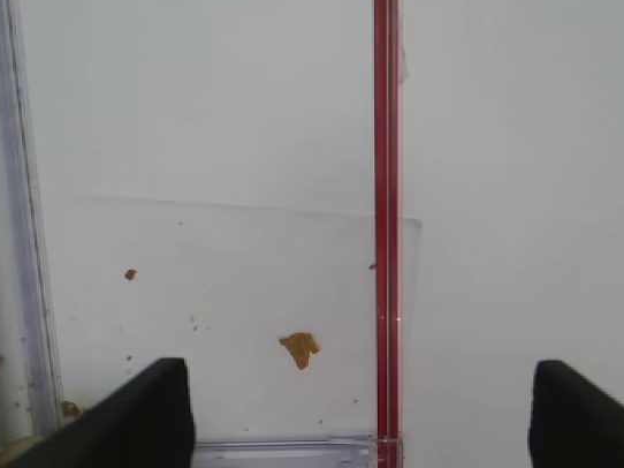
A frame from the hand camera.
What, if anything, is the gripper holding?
Nothing
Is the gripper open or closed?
The gripper is open.
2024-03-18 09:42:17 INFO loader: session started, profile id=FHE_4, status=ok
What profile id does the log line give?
The profile id is FHE_4.
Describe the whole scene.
A mostly white surface is seen between two dark, blurry shapes at the lower left and lower right. A red strip runs from top to bottom, and brown crumb-like bits are scattered to its left. Clear, shiny edges run along the left side and near the bottom.
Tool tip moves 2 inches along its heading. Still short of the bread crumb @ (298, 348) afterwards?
Yep
